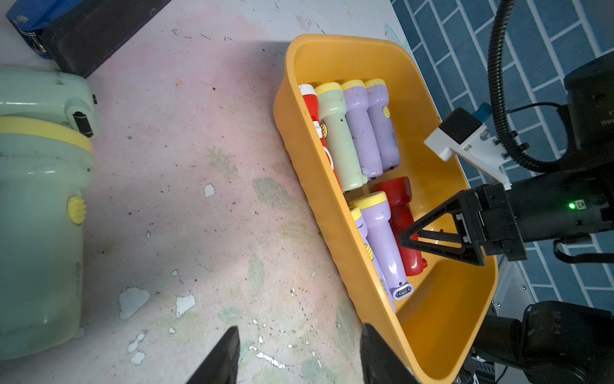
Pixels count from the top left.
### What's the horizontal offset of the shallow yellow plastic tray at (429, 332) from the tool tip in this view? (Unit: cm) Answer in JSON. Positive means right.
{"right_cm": 16.0}

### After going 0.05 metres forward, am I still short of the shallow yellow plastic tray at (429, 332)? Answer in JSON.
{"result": true}

